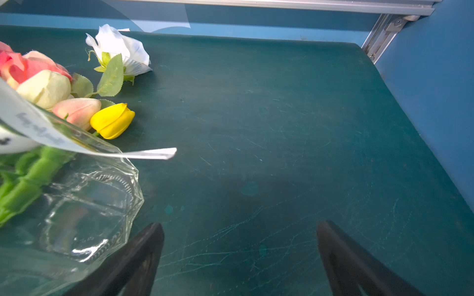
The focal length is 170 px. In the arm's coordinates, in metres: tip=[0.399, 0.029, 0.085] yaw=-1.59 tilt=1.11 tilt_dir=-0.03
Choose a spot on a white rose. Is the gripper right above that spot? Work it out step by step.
White rose: at (114, 43)
Spot straight below the gripper: (234, 250)
Offset right in the picture ≈ -0.189 m
Offset up in the picture ≈ 0.239 m
Picture right, in the arm's axes = (cos(yaw), sin(yaw)) = (cos(-1.59), sin(-1.59)) = (-0.019, -1.000)
Picture up, in the arm's axes = (-sin(yaw), cos(yaw)) = (1.000, -0.019)
Move = offset right * picture right + offset up * picture up = -0.189 * (-0.019, -1.000) + 0.239 * (1.000, -0.019) = (0.243, 0.184) m
Goal = tip + move = (0.399, 0.029) + (0.243, 0.184) = (0.642, 0.213) m
Distance to move = sqrt(0.243^2 + 0.184^2) = 0.305 m
Lined up (within 0.02 m)? 0.305 >= 0.02, so no
